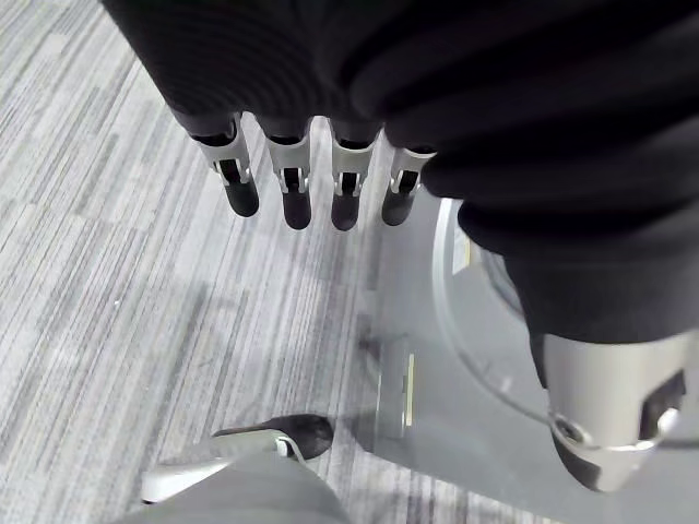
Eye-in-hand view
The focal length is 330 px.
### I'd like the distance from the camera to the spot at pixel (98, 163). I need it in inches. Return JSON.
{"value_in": 24}

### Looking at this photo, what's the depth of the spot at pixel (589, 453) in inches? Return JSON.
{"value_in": 4}

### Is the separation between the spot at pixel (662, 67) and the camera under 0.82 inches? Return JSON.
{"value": false}

